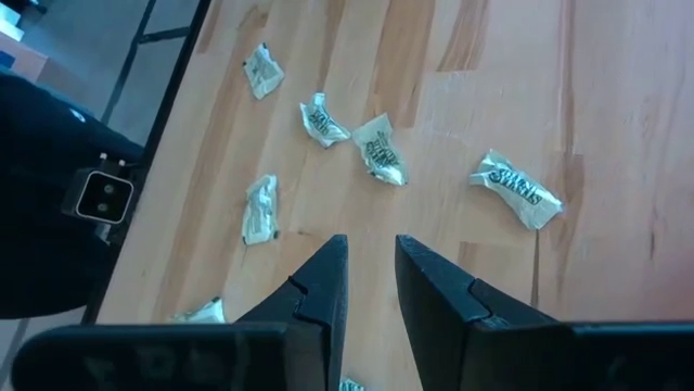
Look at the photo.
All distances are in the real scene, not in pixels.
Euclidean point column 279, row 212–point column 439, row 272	22.2 centimeters
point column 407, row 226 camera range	24.5 centimeters
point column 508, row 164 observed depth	22.9 centimeters
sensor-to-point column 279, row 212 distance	28.9 centimeters
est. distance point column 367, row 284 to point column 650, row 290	15.7 centimeters
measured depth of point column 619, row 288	18.9 centimeters
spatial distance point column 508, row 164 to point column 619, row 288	9.1 centimeters
